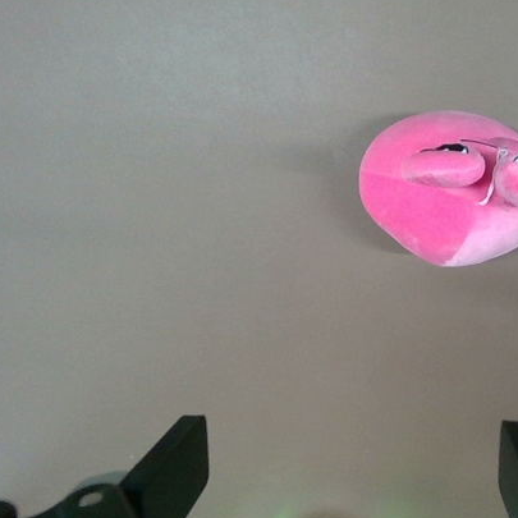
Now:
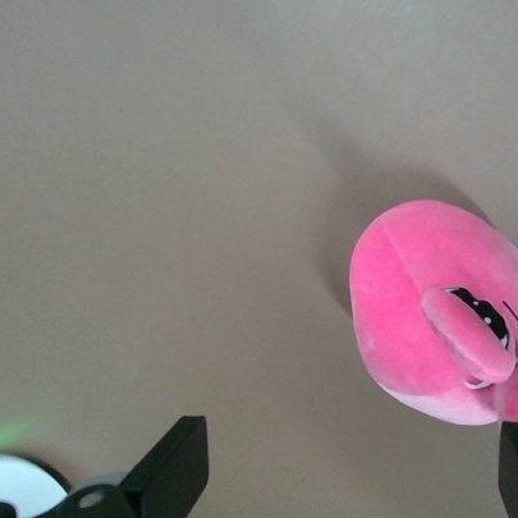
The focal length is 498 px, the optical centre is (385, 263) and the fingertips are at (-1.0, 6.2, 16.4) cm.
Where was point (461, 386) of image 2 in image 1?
[479, 207]
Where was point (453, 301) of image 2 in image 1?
[415, 156]
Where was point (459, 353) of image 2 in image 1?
[439, 177]
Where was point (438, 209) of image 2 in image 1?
[387, 131]
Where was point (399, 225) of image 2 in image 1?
[371, 160]
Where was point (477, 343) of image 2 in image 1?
[442, 161]
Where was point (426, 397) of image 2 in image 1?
[470, 236]
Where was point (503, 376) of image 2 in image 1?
[477, 168]
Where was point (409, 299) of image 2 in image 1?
[407, 189]
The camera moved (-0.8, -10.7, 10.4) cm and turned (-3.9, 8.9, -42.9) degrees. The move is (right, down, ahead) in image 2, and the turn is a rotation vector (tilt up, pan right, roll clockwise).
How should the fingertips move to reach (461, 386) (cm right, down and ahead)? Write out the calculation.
In image 1: (479, 207)
Lens distortion: small
Corrected for the turn = (479, 207) rotated by (3.9, -8.9, 42.9) degrees = (432, 228)
Disparity in y = 228 - 386 = -158 px
Pixels from centre = 228 - 263 = -35 px
Depth = (focal length * move down - pixels from centre * move ahead) / disparity = (498 * (-10.7) - (-35) * 10.4) / (-158) = (-5328.6 - (-364)) / (-158) = -4964.6 / (-158) = 31.4 cm
Right of the camera = (x - centre x) * depth / focal length = (461 - 385) * 31.4 / 498 = 4.8 cm
Down from the camera = (y - centre y) * depth / focal length = (386 - 263) * 31.4 / 498 = 7.8 cm
From the fingertips = (right, down, depth) - fingertips = (4.8, 7.8, 31.4) - (-1.0, 6.2, 16.4) = (5.8, 1.6, 15.0) cm
Between the fingers? no
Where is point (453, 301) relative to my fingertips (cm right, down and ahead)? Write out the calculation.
In image 1: (415, 156)
Lens distortion: small
Corrected for the turn = (415, 156) rotated by (3.9, -8.9, 42.9) degrees = (422, 146)
Disparity in y = 146 - 301 = -155 px
Pixels from centre = 146 - 263 = -117 px
Depth = (focal length * move down - pixels from centre * move ahead) / disparity = (498 * (-10.7) - (-117) * 10.4) / (-155) = (-5328.6 - (-1216.8)) / (-155) = -4111.8 / (-155) = 26.5 cm
Right of the camera = (x - centre x) * depth / focal length = (453 - 385) * 26.5 / 498 = 3.6 cm
Down from the camera = (y - centre y) * depth / focal length = (301 - 263) * 26.5 / 498 = 2.0 cm
From the fingertips = (right, down, depth) - fingertips = (3.6, 2.0, 26.5) - (-1.0, 6.2, 16.4) = (4.6, -4.2, 10.1) cm
Between the fingers? no
